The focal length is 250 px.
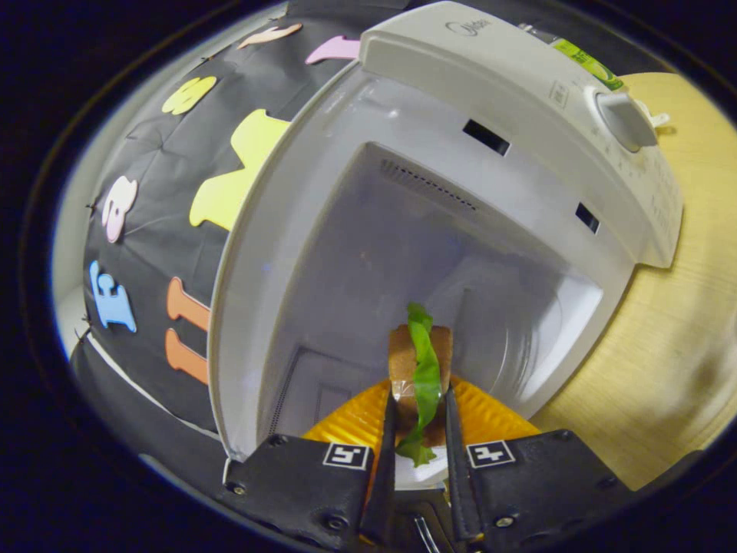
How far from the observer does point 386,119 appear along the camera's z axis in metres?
0.072

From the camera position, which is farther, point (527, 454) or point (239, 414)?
point (239, 414)

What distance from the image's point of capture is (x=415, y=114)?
2.82 inches

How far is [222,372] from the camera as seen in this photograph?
100 millimetres

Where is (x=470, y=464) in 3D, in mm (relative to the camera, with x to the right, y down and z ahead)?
(27, 64, 47)

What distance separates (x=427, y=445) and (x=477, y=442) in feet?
0.130

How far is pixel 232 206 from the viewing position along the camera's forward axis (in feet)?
1.598

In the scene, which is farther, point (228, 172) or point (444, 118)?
point (228, 172)

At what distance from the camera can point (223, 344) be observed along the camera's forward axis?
9.6 centimetres

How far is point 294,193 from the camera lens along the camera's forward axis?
8.0 cm

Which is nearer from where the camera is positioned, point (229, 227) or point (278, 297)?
point (278, 297)

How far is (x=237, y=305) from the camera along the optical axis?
0.091 m

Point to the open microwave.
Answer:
(531, 84)

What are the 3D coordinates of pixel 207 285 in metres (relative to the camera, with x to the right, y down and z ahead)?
(-0.376, 0.019, 0.477)

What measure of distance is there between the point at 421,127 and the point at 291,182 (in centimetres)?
5.2

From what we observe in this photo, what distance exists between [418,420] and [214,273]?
54.2 centimetres

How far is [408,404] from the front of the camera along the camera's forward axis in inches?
4.00

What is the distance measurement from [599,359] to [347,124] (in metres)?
0.277

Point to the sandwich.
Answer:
(420, 369)
